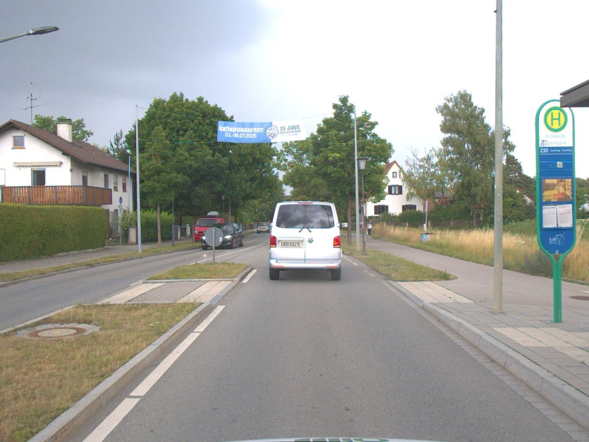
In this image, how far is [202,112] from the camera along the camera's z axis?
56.1 m

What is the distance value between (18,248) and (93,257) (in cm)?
429

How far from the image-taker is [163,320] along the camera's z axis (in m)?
8.78

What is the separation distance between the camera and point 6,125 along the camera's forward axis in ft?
138

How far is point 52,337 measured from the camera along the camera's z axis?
7.91m

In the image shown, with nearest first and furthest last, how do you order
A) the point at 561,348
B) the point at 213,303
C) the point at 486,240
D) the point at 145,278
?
1. the point at 561,348
2. the point at 213,303
3. the point at 145,278
4. the point at 486,240

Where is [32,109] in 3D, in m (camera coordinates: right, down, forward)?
(-21.05, -8.55, 48.39)

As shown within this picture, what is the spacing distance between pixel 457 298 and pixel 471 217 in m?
70.4

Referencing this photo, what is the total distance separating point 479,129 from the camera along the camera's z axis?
7481 cm

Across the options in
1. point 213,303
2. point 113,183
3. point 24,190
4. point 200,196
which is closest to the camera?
point 213,303

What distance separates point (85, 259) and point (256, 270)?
10595 mm

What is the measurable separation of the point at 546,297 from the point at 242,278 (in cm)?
739

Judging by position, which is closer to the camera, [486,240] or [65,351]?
[65,351]

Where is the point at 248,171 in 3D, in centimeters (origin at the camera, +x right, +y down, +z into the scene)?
(-453, -462, 5865)

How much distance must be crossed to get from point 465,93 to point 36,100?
173ft

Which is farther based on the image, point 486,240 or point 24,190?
point 24,190

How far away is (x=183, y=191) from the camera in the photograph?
34.2m

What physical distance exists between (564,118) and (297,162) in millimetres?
37895

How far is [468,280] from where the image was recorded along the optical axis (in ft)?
49.7

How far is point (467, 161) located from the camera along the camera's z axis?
254ft

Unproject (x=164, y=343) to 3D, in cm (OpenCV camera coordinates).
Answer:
(-151, 136, 697)

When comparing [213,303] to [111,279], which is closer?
[213,303]

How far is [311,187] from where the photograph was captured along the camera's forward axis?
159 feet
